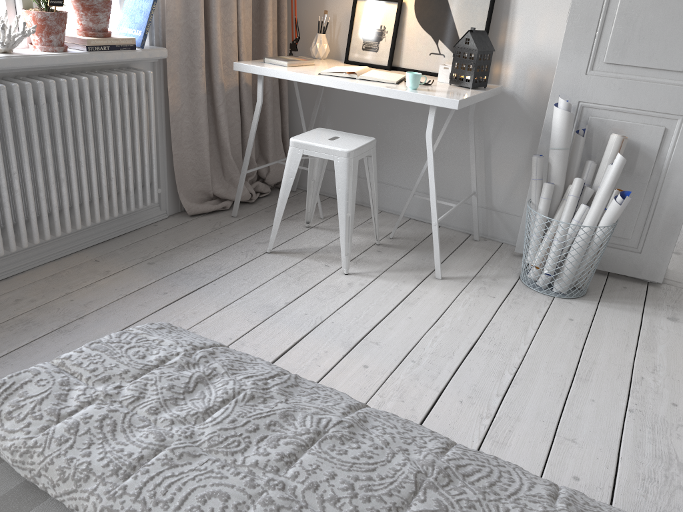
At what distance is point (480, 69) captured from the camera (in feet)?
8.44

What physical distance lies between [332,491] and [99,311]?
1679 mm

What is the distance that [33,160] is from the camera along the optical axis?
216 centimetres

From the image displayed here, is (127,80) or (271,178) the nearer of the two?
(127,80)

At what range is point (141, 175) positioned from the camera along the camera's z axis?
2.68 meters

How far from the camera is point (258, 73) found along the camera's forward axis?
2674 millimetres

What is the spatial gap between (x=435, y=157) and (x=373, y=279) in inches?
35.7

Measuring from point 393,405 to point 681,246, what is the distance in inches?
91.2

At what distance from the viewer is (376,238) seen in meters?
2.90

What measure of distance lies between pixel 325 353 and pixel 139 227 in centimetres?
132

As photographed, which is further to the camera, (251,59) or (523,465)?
(251,59)

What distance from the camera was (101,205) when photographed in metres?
2.50

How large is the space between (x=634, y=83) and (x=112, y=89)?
215 centimetres

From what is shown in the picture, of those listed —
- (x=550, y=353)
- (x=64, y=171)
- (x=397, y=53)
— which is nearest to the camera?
(x=550, y=353)

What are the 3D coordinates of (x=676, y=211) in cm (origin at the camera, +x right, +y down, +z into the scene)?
(147, -19, 259)

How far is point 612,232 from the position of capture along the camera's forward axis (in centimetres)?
247

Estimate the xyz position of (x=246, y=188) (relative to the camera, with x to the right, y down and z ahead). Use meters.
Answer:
(-0.51, -0.35, 3.16)

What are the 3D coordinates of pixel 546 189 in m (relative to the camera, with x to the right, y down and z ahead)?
(0.88, -0.28, 2.55)

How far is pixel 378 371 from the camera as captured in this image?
193 cm

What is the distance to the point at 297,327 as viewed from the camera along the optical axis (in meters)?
2.14

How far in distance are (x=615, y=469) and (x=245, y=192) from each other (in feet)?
7.22

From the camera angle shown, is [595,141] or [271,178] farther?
[271,178]

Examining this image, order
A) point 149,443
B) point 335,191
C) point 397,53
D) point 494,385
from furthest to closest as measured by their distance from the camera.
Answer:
1. point 335,191
2. point 397,53
3. point 494,385
4. point 149,443
